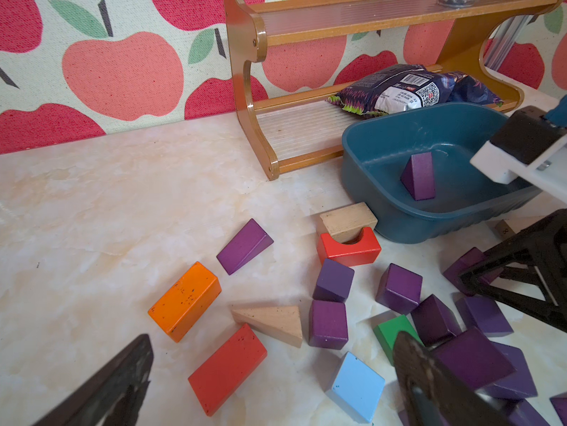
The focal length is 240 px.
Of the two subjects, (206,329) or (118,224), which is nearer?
(206,329)

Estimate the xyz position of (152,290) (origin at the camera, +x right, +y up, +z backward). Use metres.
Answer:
(-0.138, -0.076, -0.244)

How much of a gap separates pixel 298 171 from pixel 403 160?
16.1 cm

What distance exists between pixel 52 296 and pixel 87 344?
71mm

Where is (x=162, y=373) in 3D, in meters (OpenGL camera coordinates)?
(-0.104, -0.129, -0.202)

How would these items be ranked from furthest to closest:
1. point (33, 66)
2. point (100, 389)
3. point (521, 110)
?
point (33, 66) > point (521, 110) > point (100, 389)

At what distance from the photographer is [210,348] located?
0.216 metres

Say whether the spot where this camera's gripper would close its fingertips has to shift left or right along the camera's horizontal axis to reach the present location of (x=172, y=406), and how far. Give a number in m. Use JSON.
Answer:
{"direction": "left", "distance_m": 0.083}

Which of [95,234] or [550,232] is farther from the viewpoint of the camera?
[95,234]

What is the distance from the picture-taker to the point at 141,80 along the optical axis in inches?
16.13

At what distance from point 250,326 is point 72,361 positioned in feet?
0.520

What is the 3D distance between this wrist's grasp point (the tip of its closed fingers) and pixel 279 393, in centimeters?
13.6

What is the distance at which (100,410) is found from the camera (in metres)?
0.066

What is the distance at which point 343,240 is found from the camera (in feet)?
0.896

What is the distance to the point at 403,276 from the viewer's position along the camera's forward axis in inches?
9.20

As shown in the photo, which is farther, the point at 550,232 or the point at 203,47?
the point at 203,47

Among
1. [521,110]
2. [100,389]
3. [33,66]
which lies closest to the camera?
[100,389]

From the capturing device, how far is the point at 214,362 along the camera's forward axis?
195mm

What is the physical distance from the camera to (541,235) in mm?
193

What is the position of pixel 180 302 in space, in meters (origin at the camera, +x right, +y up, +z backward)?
(-0.092, -0.075, -0.209)

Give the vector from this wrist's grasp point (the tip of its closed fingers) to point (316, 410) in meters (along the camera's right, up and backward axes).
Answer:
(0.032, -0.097, -0.097)

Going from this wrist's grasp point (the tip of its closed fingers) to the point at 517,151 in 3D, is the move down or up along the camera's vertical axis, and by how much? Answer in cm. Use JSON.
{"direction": "up", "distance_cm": 8.9}

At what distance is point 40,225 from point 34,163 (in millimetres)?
145

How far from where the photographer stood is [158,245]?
0.277 m

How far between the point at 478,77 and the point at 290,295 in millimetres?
567

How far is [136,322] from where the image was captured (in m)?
0.225

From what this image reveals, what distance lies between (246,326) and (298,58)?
43.7cm
